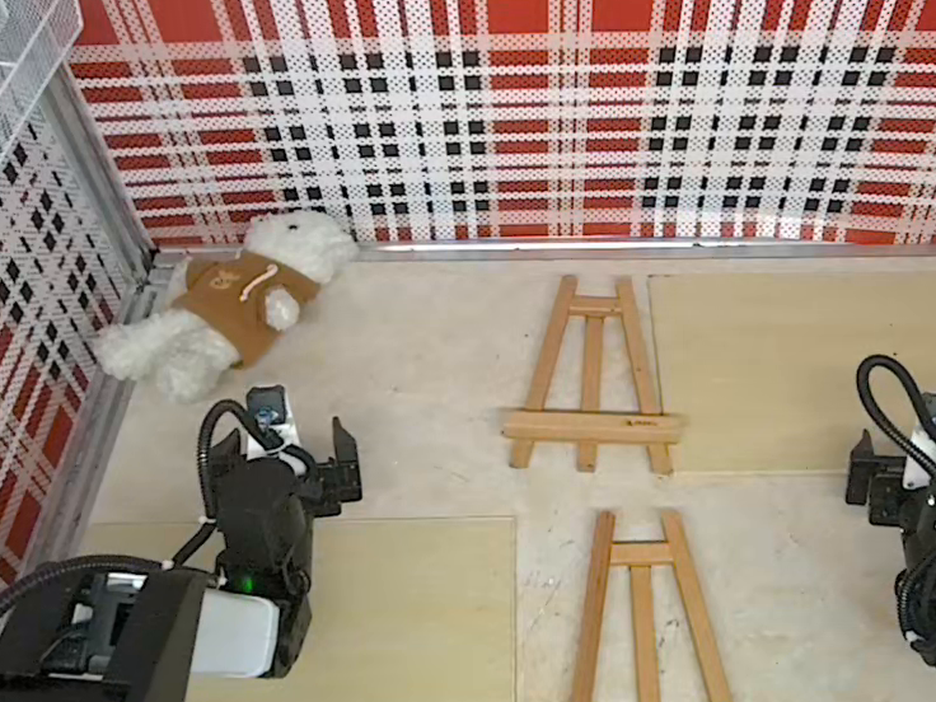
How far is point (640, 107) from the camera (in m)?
1.13
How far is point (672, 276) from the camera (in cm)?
121.2
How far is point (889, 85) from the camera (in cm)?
110.3
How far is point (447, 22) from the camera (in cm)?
102.8
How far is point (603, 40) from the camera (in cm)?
105.5
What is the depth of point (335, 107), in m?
1.12
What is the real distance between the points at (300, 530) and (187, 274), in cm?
51.5
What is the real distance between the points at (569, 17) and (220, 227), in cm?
55.9
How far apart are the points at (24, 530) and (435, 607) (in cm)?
47.8
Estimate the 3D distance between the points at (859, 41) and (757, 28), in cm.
12.0
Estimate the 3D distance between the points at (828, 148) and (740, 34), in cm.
21.9
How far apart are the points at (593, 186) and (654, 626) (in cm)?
58.5
